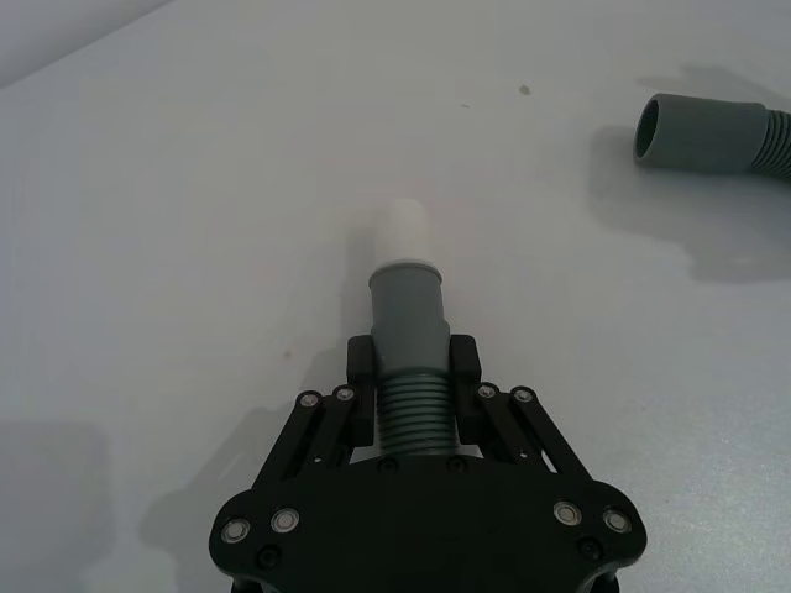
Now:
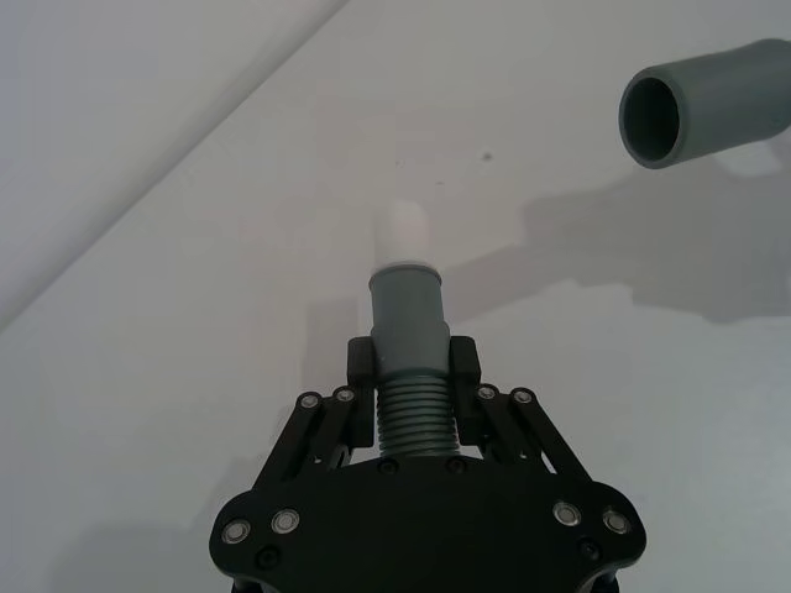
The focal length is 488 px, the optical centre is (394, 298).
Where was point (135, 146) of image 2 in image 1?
out of view
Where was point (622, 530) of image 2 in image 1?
on the gripper
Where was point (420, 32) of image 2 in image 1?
out of view
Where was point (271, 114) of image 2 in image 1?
out of view
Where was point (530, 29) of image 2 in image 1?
out of view
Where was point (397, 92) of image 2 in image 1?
out of view
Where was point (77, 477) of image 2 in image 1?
out of view
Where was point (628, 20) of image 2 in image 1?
out of view
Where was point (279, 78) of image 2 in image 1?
out of view
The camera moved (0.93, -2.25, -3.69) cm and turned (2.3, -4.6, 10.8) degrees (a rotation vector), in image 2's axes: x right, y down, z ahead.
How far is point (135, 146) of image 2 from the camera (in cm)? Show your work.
Same point in image 1: out of view, so can't triangulate
Depth by eye ≈ 23.7 cm
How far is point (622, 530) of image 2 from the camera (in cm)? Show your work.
Same point in image 1: it moves with the camera, so can't triangulate
Depth by eye ≈ 8.8 cm
